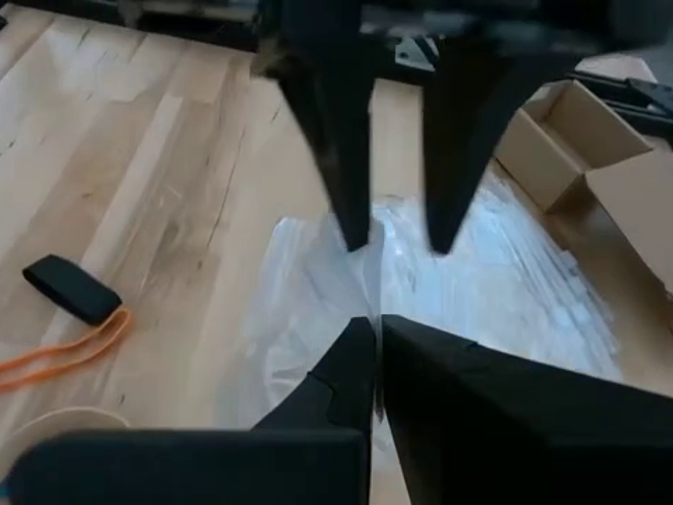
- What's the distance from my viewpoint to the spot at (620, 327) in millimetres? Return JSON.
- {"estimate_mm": 343}
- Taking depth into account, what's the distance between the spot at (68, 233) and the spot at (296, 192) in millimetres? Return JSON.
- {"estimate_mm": 165}
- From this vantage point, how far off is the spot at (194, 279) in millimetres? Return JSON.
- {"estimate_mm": 300}
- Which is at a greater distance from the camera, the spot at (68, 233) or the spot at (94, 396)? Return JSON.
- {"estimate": "spot at (68, 233)"}
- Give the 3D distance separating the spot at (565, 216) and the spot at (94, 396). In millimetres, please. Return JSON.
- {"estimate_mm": 389}
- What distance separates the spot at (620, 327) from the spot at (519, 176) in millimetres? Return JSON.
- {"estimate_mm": 154}
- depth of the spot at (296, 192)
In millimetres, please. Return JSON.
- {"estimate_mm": 363}
